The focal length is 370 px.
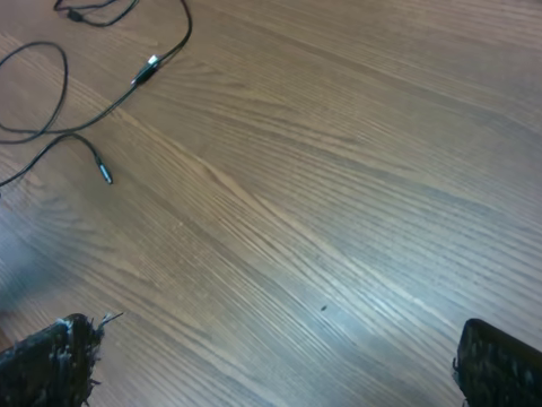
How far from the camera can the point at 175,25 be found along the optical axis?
589 mm

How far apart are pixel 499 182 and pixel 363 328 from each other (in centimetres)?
20.9

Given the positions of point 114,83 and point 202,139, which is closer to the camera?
point 202,139

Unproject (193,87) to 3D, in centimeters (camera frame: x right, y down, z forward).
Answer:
(-11.3, -16.9, 53.8)

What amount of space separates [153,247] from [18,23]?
0.581 m

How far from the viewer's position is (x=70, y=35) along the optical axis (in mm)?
660

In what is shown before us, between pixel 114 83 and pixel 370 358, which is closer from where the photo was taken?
pixel 370 358

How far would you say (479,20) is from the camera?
0.436 m

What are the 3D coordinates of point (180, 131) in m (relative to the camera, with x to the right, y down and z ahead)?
(-0.128, -0.101, 0.521)

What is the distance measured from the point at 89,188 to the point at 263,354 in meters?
0.346

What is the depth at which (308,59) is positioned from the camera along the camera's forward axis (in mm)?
493

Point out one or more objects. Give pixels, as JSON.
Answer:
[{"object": "cables", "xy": [72, 133]}]

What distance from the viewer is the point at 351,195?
16.50 inches

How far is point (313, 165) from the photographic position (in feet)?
1.457

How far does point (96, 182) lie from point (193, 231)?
18.3cm

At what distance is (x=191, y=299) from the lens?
17.32 inches

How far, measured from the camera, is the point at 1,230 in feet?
1.861

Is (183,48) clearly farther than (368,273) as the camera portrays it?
Yes
